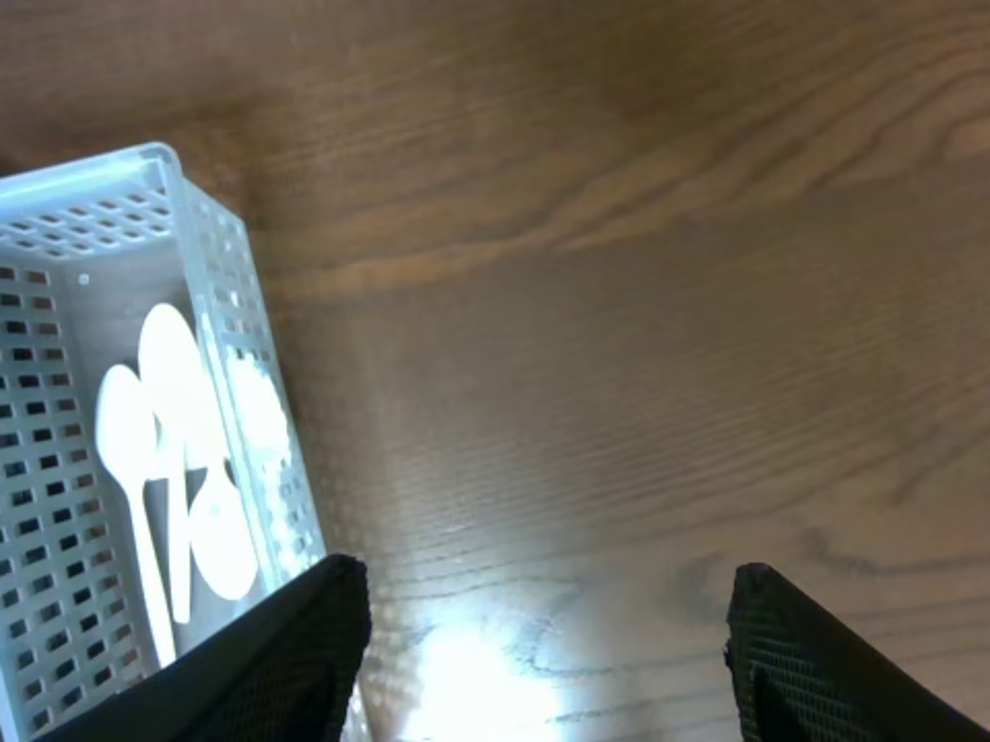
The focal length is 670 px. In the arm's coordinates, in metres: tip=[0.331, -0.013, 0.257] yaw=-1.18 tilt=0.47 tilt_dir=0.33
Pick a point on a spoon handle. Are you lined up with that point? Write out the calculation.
Spoon handle: at (149, 574)
Where the gripper would land: (532, 450)
Error right in the image ~ -0.202 m
Error up in the image ~ -0.066 m
Image right, in the arm's axes = (cos(yaw), sin(yaw)) = (cos(-1.18), sin(-1.18)) = (0.381, -0.925)
Image up, in the arm's axes = (-sin(yaw), cos(yaw)) = (0.925, 0.381)
Move = error right * image right + error up * image up = -0.202 * (0.381, -0.925) + (-0.066) * (0.925, 0.381) = (-0.138, 0.162) m
Target = tip + move = (0.331, -0.013) + (-0.138, 0.162) = (0.193, 0.149) m
Distance to move = sqrt((-0.138)**2 + 0.162**2) = 0.213 m
Lined up (within 0.02 m)? 0.213 >= 0.02, so no
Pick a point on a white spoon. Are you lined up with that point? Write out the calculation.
White spoon: at (126, 429)
Where the gripper would land: (532, 450)
Error right in the image ~ -0.213 m
Error up in the image ~ 0.011 m
Image right, in the arm's axes = (cos(yaw), sin(yaw)) = (cos(-1.18), sin(-1.18)) = (0.381, -0.925)
Image up, in the arm's axes = (-sin(yaw), cos(yaw)) = (0.925, 0.381)
Move = error right * image right + error up * image up = -0.213 * (0.381, -0.925) + 0.011 * (0.925, 0.381) = (-0.071, 0.201) m
Target = tip + move = (0.331, -0.013) + (-0.071, 0.201) = (0.260, 0.188) m
Distance to move = sqrt((-0.071)**2 + 0.201**2) = 0.213 m
Lined up (within 0.02 m)? 0.213 >= 0.02, so no
